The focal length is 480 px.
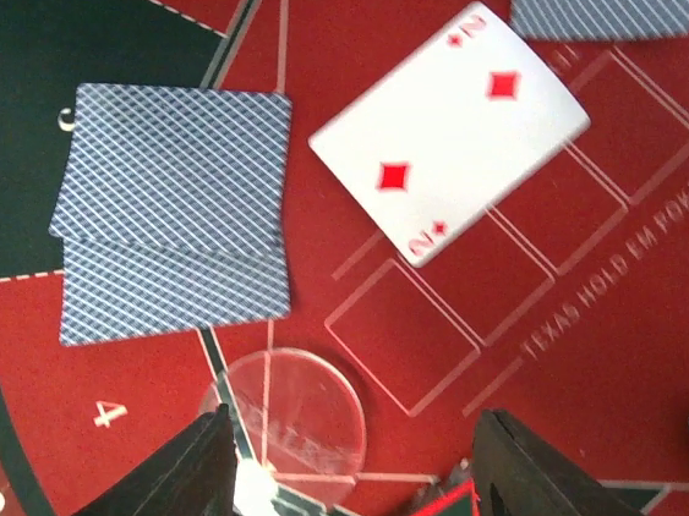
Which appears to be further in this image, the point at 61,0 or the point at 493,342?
the point at 61,0

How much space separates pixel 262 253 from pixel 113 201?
0.061m

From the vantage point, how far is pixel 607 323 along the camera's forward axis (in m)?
0.171

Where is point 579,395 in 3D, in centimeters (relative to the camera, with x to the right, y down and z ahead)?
(8.4, 4.9, 16.9)

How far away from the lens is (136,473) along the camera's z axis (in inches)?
2.56

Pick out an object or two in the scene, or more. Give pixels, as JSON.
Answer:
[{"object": "clear disc", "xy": [290, 421]}]

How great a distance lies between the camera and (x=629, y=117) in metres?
0.176

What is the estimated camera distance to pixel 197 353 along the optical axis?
178 millimetres

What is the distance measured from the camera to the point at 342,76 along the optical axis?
0.184 meters

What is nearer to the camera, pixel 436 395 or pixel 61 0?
pixel 436 395

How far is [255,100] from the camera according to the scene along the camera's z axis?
0.182 meters

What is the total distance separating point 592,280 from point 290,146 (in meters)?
0.122

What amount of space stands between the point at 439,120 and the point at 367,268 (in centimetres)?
6.1

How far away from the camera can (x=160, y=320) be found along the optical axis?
0.568ft

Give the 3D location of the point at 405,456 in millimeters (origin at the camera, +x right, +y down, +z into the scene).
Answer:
(22, 72, 171)

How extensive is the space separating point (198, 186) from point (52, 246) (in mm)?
64

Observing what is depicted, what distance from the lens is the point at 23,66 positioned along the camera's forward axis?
0.192 meters
